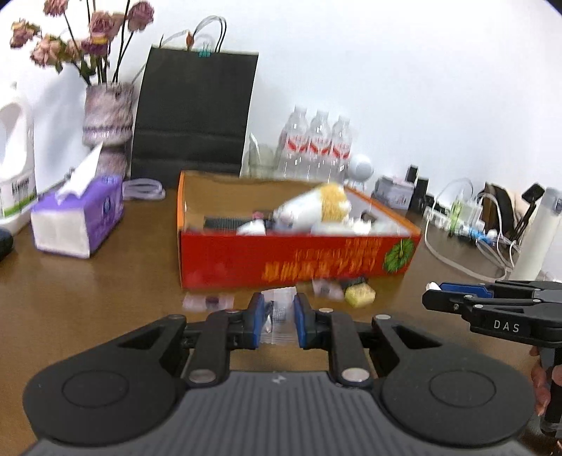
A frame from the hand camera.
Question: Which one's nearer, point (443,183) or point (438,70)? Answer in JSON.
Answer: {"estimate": "point (438,70)"}

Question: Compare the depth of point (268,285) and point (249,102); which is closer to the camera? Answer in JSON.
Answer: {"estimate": "point (268,285)"}

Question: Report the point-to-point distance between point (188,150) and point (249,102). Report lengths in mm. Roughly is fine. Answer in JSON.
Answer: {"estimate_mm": 170}

